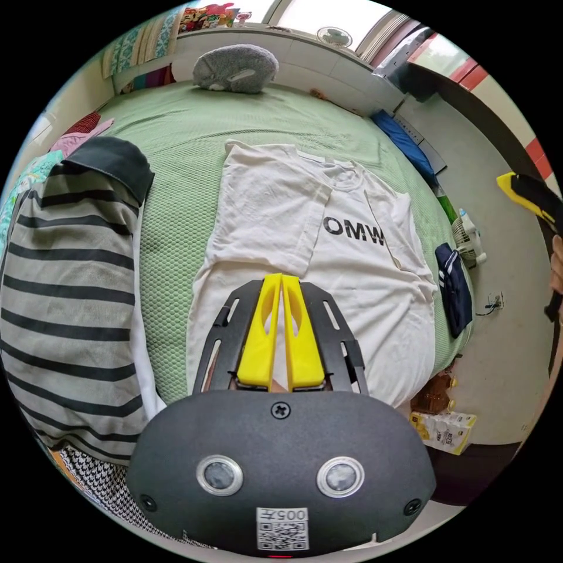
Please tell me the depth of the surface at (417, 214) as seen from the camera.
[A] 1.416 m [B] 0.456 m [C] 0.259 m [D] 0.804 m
B
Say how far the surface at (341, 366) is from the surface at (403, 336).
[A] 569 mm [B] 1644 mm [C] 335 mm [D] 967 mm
C
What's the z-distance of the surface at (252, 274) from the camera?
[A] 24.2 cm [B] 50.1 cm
A
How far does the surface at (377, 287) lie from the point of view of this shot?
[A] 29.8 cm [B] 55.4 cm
A
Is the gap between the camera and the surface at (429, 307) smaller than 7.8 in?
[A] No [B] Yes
A
